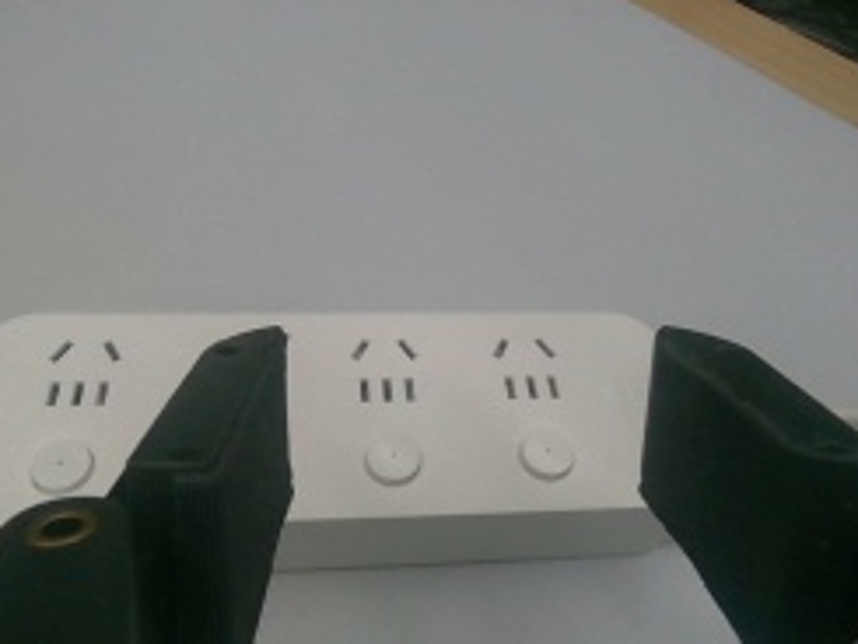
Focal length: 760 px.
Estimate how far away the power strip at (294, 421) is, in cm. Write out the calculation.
Real size ≈ 7.0 cm
Edge pixels: (293, 316), (296, 565)
Apparent size = √((296 − 293)² + (565 − 316)²) = 249 px
Depth = focal length × real size / apparent size = 760 × 7.0 / 249 = 21.4 cm
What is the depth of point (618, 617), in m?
0.211
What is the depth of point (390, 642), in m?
0.202
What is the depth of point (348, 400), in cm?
21.0
